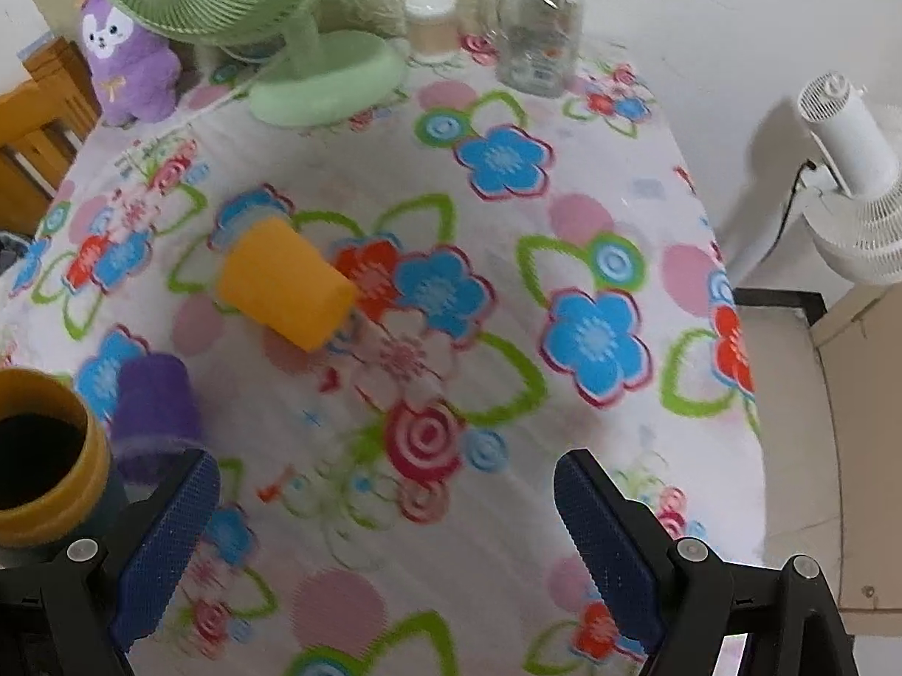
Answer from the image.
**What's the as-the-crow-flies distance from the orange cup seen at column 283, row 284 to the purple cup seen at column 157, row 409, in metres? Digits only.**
0.107

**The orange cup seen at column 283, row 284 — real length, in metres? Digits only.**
0.086

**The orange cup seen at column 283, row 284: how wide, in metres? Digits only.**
0.059

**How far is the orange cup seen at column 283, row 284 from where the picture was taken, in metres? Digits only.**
0.264

